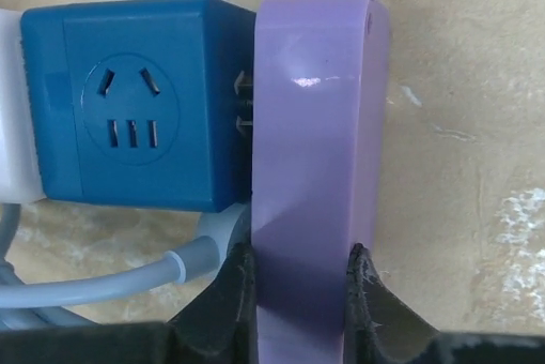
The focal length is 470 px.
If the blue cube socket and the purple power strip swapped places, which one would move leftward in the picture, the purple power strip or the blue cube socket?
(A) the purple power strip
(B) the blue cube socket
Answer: A
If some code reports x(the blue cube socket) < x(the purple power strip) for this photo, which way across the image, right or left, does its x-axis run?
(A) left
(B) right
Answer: B
